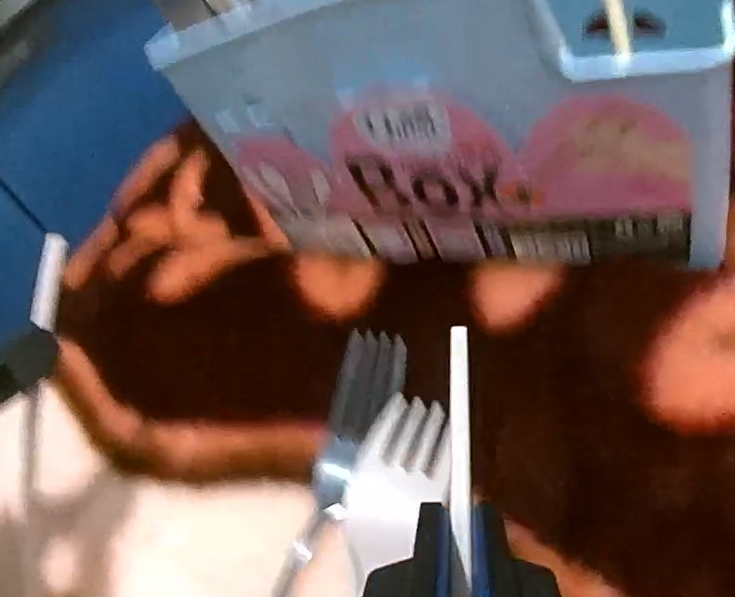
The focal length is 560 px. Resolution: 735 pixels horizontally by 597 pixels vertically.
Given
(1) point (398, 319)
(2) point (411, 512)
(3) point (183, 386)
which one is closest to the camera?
(2) point (411, 512)

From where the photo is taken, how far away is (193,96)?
0.193m

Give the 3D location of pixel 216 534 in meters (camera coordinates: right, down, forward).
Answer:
(-0.052, 0.076, 0.169)

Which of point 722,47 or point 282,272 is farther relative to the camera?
point 282,272

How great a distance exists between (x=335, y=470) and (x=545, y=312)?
0.082 meters

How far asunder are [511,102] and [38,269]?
733 mm

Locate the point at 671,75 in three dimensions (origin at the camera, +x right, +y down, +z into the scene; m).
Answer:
(0.072, -0.059, 0.117)

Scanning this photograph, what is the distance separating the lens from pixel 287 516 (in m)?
0.163

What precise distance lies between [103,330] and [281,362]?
0.447 feet

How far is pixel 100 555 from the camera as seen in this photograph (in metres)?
0.186

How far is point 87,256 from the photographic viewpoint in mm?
354

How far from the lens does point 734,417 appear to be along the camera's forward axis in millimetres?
122

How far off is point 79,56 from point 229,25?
0.578m

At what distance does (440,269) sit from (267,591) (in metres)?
0.124

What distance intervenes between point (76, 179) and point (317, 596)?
0.683 metres

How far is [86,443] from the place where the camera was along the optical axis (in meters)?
0.230

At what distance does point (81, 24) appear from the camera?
562 mm

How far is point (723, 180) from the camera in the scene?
0.141m

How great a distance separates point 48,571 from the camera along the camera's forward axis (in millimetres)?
194

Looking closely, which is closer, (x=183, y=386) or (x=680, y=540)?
(x=680, y=540)

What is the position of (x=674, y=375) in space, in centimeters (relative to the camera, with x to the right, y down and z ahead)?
(8.5, 2.0, 13.8)

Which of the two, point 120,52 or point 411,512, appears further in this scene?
point 120,52

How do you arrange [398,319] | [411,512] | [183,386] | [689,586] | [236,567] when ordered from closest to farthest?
[689,586], [411,512], [236,567], [398,319], [183,386]
